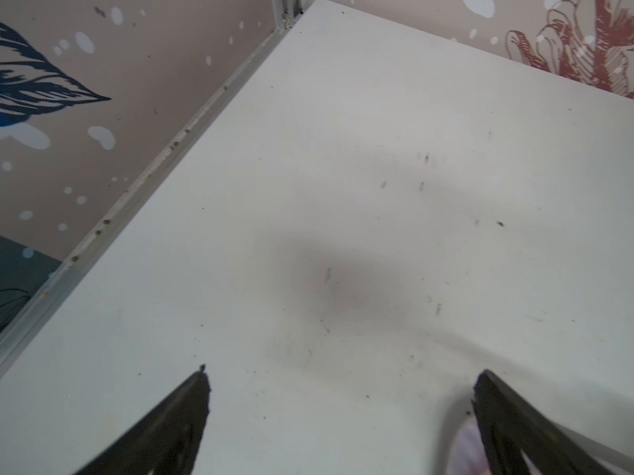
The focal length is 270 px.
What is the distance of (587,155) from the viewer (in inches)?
11.11

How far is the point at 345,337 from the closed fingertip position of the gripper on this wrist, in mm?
125

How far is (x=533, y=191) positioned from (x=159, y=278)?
0.373 meters

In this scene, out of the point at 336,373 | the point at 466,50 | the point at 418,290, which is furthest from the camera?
the point at 466,50

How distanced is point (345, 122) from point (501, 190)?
0.185 meters

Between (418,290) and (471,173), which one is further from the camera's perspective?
(471,173)

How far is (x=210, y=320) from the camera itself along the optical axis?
22.6cm

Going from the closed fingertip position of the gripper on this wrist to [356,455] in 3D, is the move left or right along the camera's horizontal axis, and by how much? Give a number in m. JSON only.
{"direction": "right", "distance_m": 0.020}

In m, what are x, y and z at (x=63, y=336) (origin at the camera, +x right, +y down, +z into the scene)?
(-0.194, 0.071, 0.226)

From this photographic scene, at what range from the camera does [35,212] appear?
0.263 meters

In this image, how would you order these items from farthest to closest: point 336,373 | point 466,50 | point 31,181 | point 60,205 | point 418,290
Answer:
point 466,50 > point 60,205 > point 31,181 > point 418,290 > point 336,373

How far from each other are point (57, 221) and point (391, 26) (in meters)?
0.463

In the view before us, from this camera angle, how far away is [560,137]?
293 mm

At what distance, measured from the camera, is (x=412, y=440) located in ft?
0.608

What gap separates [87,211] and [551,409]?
456 mm

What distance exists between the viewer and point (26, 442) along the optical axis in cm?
20.0

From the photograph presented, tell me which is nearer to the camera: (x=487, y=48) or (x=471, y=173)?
(x=471, y=173)

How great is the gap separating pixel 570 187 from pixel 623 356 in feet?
0.519

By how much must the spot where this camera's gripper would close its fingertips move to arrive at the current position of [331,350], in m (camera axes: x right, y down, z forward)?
(0.004, 0.034, 0.117)

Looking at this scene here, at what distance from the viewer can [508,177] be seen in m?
0.273

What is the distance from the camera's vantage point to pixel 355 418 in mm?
193

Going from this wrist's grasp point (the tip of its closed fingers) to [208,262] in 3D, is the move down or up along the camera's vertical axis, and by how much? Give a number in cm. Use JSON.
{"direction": "up", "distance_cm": 2.8}

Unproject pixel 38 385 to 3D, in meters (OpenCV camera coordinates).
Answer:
(-0.198, 0.099, 0.213)

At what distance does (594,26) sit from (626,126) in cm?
12.4

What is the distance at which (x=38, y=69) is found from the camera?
22.6 cm

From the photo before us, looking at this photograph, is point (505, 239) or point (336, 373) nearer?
point (336, 373)

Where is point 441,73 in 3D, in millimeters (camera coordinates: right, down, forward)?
(167, -205, 338)
